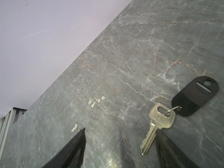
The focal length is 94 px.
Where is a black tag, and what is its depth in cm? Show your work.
Location: (195, 96)
Opposite edges: (181, 107), (213, 79)
Size in the image = √((213 - 181)² + (107 - 79)²) = 43 px
Actual size ≈ 4.1 cm
Distance from the camera = focal length · actual size / size in the image = 94 · 4.1 / 43 = 9.0 cm
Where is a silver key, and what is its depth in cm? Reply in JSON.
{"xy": [161, 117], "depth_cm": 10.4}
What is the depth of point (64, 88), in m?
0.226
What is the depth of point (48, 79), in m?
0.330
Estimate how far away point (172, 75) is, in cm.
11.8
